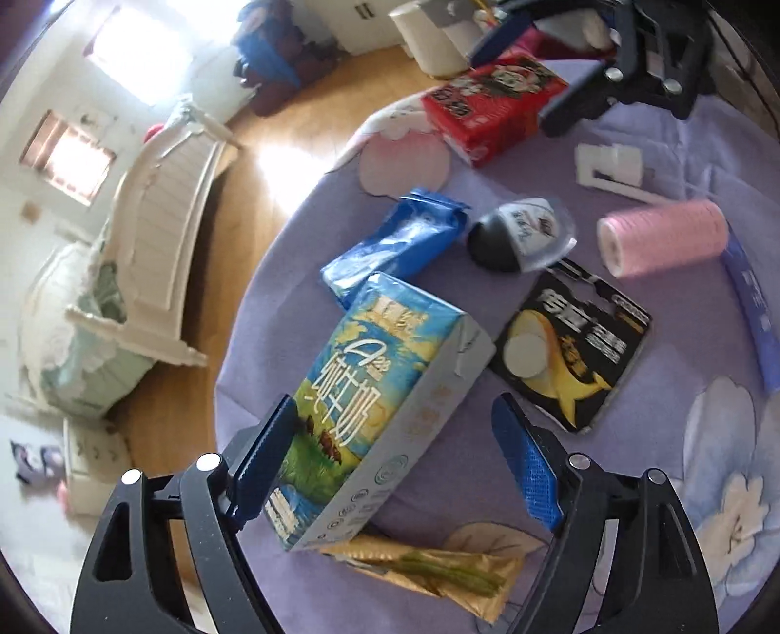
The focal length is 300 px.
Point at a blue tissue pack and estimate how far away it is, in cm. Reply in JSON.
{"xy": [423, 223], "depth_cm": 15.0}
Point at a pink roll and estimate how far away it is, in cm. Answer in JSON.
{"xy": [627, 249], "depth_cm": 9.5}
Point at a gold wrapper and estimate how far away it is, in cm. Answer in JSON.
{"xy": [420, 568], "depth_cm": 10.5}
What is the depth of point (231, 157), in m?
1.869
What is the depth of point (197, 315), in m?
1.299
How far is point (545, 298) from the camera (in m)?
0.127
